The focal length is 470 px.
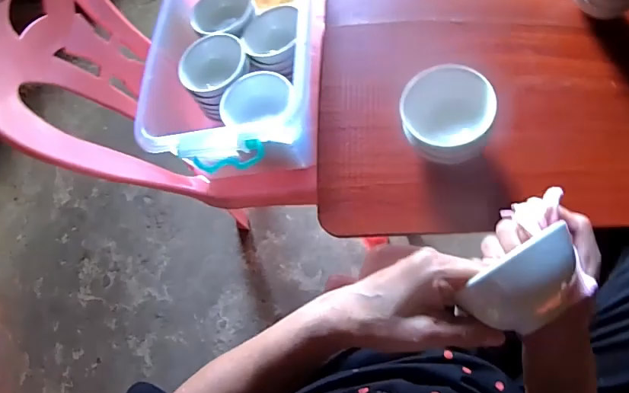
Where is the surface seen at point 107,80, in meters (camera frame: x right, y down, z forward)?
(-0.326, -0.179, 0.658)

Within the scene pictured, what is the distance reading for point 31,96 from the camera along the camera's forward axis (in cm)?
147.9

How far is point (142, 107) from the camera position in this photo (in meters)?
0.593

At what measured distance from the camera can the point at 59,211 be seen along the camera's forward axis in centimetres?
131.0

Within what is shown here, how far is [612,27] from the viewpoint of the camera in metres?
0.553

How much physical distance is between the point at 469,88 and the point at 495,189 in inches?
5.07

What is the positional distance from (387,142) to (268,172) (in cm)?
23.1

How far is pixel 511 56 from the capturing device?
57.5 cm

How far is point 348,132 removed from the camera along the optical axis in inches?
23.14

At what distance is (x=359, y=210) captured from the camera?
1.812ft

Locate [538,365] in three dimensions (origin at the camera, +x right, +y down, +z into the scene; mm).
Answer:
(176, 136, 326)

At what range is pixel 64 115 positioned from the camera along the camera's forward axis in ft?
4.782

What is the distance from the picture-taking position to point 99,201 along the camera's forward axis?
1.309 m

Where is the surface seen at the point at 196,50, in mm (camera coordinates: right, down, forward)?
(-183, -213, 657)
